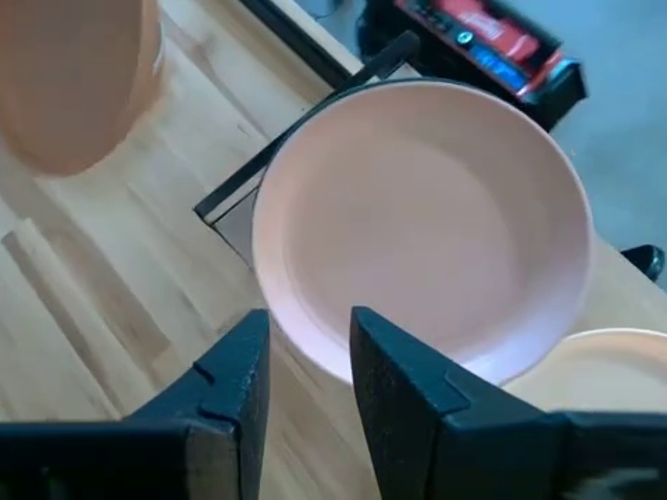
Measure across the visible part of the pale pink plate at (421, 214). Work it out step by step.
Actual span: about 19.5 cm
Opposite edges: (253, 229), (591, 233)
Apparent span = sqrt((591 - 253)^2 + (233 - 229)^2) = 338 px
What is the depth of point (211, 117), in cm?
52.6
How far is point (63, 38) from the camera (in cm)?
31.2
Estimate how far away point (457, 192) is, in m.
0.290
